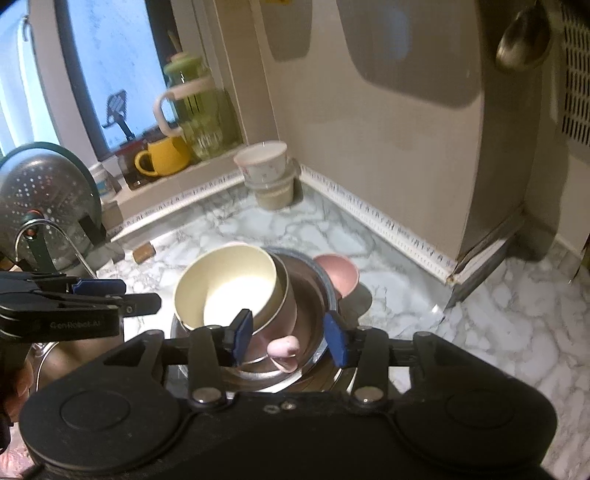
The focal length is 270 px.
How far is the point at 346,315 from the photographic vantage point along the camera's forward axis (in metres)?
0.362

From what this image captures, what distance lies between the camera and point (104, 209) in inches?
20.39

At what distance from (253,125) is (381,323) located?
0.496 metres

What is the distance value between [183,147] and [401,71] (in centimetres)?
47.9

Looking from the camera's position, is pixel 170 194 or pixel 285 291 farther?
pixel 170 194

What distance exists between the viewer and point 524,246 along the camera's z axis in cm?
37.1

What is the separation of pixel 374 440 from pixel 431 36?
0.980 ft

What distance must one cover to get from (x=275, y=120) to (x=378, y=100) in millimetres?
354

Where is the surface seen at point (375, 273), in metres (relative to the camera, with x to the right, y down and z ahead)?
(0.133, 0.036, 0.410)

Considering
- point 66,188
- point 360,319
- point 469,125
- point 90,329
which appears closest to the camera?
point 90,329

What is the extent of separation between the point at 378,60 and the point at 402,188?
0.168 meters

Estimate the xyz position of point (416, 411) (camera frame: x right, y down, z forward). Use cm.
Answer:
(2.8, 3.5, 4.8)

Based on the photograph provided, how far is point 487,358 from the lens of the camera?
0.259 meters

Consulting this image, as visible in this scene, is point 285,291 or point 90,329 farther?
point 285,291

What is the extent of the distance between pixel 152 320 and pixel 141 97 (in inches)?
19.87

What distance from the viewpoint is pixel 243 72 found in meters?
0.501

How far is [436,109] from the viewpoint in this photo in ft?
0.734

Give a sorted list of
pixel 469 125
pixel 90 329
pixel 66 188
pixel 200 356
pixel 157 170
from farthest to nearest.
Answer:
pixel 157 170 > pixel 66 188 > pixel 469 125 > pixel 90 329 > pixel 200 356

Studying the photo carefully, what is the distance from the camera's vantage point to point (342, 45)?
11.31 inches

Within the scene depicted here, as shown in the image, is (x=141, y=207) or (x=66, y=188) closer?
(x=66, y=188)

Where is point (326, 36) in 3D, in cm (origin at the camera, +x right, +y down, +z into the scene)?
(5.3, -30.3, 30.0)

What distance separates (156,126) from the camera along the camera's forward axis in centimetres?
50.9

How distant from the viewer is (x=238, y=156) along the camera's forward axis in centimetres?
56.6
